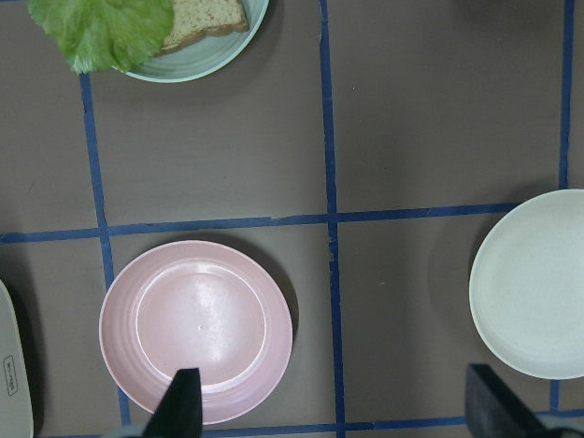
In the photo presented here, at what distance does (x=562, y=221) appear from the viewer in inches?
17.65

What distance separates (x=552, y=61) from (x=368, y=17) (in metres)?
0.193

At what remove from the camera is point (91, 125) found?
17.80 inches

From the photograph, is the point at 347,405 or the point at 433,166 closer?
the point at 433,166

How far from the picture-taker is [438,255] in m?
0.465

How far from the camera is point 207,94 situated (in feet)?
1.463

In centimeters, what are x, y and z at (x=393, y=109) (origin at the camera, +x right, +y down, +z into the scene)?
(10.5, -11.3, 44.5)

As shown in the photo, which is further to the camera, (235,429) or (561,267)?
(235,429)

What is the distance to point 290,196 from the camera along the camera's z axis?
0.460 meters

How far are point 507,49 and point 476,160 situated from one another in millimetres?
114

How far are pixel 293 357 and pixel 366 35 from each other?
351 millimetres

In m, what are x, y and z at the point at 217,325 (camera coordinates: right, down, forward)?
(-0.082, 0.117, 0.478)

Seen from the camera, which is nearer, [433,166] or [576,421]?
[433,166]

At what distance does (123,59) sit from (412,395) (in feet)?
1.528

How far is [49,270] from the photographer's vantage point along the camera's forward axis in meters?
0.475

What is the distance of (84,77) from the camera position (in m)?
0.445

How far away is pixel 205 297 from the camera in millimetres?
473

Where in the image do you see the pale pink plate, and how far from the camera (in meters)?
(196, 332), 0.479 meters
